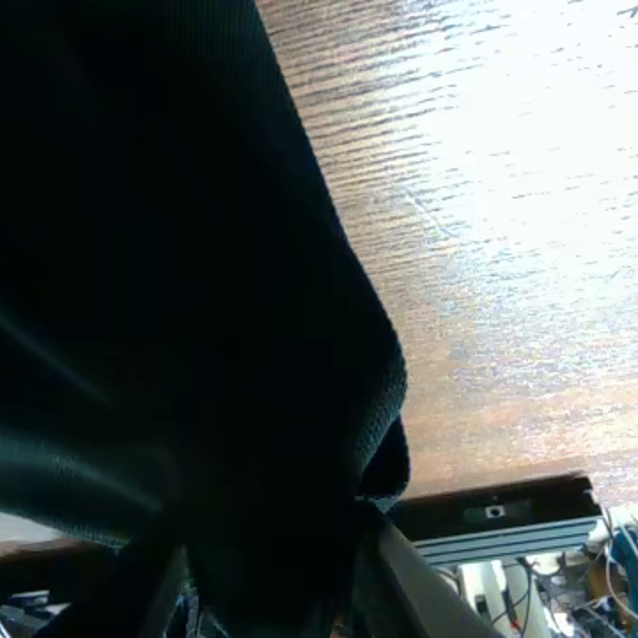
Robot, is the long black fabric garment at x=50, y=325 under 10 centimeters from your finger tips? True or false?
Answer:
true
